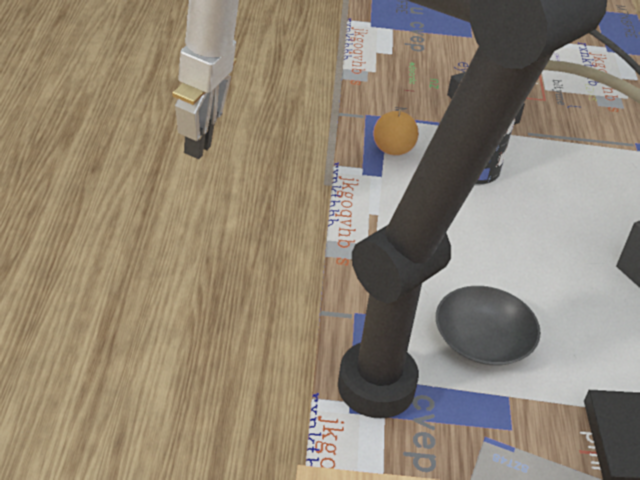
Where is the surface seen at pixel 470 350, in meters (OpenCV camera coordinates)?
(0.163, 0.120, 1.003)

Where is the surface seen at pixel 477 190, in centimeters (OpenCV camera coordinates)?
(20.7, -6.5, 121.4)

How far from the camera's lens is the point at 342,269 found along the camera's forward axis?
1.086 m

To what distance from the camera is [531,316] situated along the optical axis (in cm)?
102.0

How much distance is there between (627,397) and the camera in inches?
37.40

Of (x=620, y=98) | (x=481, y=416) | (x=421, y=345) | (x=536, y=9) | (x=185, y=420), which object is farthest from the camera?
(x=185, y=420)

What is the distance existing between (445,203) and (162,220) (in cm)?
159.1

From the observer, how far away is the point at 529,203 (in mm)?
1203

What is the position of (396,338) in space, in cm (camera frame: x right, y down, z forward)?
(7.2, 9.3, 87.1)

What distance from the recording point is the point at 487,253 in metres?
1.126

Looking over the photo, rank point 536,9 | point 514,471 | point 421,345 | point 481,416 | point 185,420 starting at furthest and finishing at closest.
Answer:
point 185,420 → point 421,345 → point 481,416 → point 514,471 → point 536,9

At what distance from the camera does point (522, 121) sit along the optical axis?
134.0 cm

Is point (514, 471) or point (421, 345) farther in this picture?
point (421, 345)

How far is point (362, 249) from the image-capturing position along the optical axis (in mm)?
812

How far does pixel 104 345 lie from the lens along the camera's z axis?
6.393 ft

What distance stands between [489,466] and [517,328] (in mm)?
252

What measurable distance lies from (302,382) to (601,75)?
41.04 inches

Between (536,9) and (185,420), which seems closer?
(536,9)

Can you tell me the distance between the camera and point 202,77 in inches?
36.21

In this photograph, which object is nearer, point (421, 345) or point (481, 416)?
point (481, 416)

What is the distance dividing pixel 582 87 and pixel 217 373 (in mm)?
942

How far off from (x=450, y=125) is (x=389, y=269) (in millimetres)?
162

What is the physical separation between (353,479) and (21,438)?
1.545 meters
